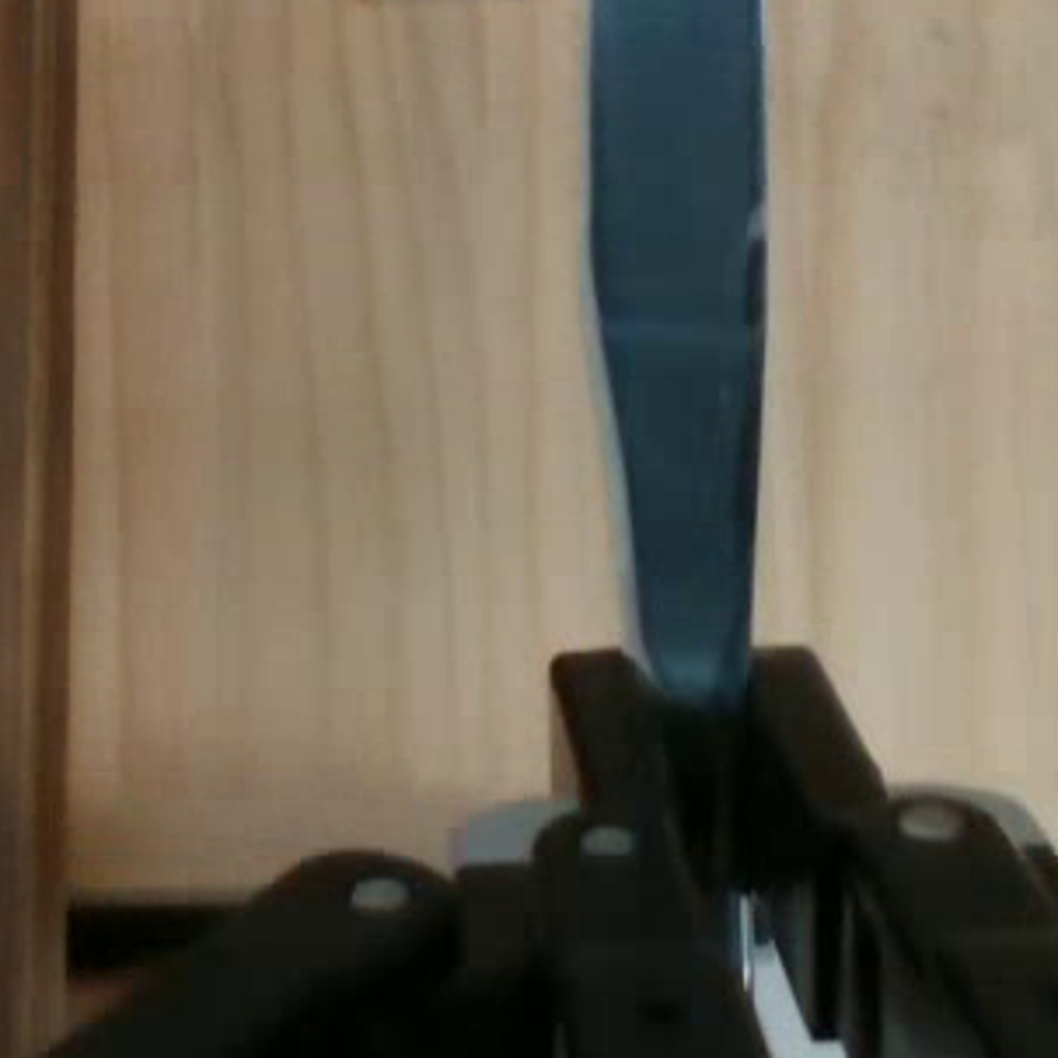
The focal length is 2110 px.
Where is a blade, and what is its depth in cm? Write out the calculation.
Position in the image: (679, 47)
Endpoints: (591, 192), (762, 192)
Apparent size = 762 - 591 = 171 px
Real size ≈ 1.4 cm
Distance = focal length × real size / apparent size = 2110 × 1.4 / 171 = 17.3 cm
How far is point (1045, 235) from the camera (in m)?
0.402
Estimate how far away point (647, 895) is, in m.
0.138
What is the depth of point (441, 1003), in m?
0.140
